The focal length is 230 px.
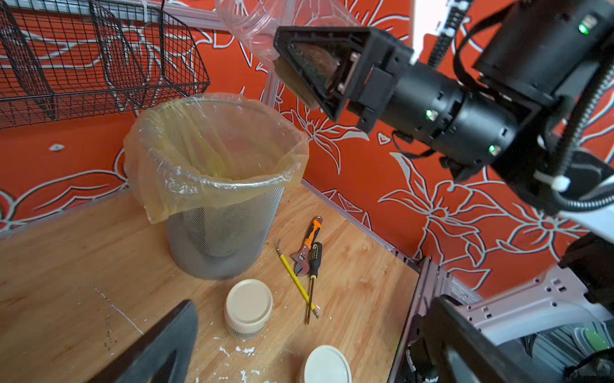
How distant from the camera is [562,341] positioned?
25.99 inches

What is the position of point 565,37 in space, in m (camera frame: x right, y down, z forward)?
(0.177, -0.099, 0.151)

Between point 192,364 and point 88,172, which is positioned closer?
point 192,364

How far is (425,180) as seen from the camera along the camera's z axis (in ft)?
2.23

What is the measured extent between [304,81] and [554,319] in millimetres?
463

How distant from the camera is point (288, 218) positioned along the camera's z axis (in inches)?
27.60

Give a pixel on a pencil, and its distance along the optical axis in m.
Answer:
(293,275), 0.569 m

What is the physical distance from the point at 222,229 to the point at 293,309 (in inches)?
9.36

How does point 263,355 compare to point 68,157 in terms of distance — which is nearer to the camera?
point 263,355

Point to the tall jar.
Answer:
(258, 13)

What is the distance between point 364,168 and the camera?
2.540 ft

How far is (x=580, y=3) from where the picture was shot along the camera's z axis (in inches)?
5.64

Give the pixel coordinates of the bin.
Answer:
(222, 236)

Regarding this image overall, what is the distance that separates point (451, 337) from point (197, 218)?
0.38m

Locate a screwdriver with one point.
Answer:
(314, 265)

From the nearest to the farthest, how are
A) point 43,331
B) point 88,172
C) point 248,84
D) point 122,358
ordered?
1. point 122,358
2. point 43,331
3. point 88,172
4. point 248,84

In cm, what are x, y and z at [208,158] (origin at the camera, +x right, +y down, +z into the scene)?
(-22.3, -7.2, 52.9)

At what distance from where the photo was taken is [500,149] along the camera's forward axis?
202 millimetres

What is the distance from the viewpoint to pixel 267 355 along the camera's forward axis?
1.469ft

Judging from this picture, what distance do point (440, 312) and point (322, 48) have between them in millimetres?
190

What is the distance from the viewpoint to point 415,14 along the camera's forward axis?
17.5cm
